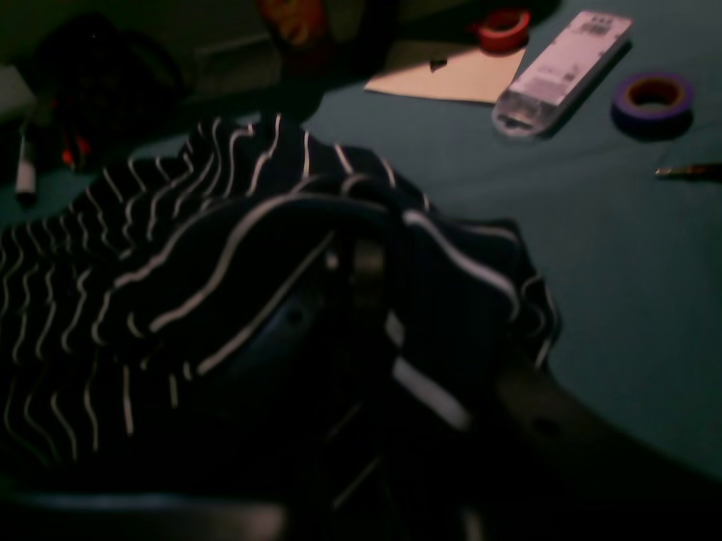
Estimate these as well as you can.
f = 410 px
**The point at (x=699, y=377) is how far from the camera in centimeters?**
21.1 cm

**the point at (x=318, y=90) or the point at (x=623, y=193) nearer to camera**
The point at (x=623, y=193)

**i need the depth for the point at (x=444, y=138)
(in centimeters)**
34.2 cm

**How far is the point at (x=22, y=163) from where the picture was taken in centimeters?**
46.8 cm

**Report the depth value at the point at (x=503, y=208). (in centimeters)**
29.4 cm

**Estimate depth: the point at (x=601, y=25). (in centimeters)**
33.5 cm

